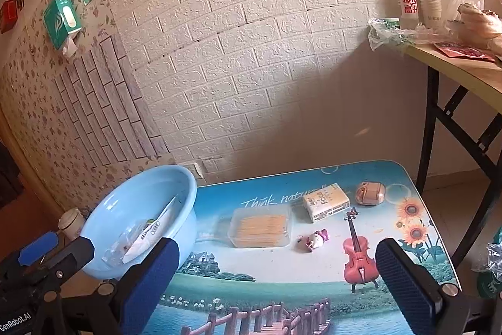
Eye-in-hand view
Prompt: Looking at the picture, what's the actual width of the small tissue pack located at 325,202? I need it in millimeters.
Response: About 65 millimeters across.

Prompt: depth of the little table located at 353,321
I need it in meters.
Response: That's 0.213 meters.

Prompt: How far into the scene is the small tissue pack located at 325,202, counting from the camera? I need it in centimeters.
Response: The depth is 35.0 centimeters.

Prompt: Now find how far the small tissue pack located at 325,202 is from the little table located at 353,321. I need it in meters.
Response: It comes to 0.182 meters.

